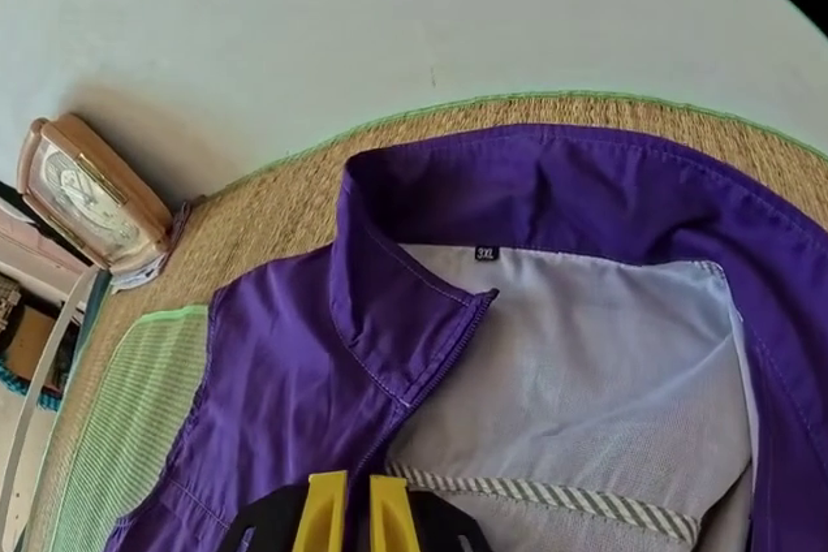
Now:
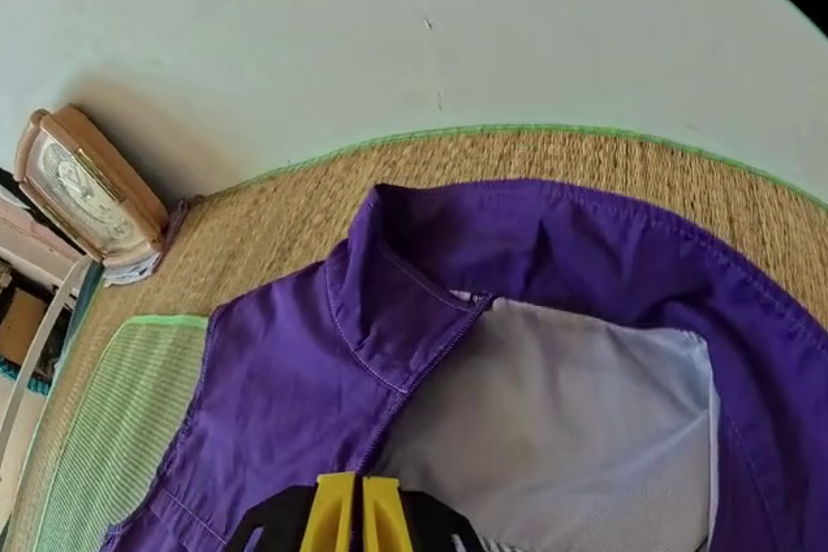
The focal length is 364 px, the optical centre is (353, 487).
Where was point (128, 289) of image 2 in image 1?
[135, 293]
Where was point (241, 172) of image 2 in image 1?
[241, 167]
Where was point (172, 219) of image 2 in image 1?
[176, 220]
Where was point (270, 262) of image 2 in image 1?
[273, 245]
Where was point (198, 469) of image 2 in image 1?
[206, 459]
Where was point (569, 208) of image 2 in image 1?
[564, 148]
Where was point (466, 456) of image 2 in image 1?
[486, 402]
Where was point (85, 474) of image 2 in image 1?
[97, 474]
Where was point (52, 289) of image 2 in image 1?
[60, 304]
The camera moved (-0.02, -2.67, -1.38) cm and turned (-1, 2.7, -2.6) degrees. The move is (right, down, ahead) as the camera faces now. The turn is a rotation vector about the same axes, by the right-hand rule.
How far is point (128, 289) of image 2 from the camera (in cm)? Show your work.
Match in image 1: (135, 293)
Lens distortion: too large to triangulate
Estimated depth ~ 57.3 cm
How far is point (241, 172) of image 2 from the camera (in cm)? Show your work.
Match in image 1: (241, 167)
Lens distortion: too large to triangulate
Estimated depth ~ 41.3 cm
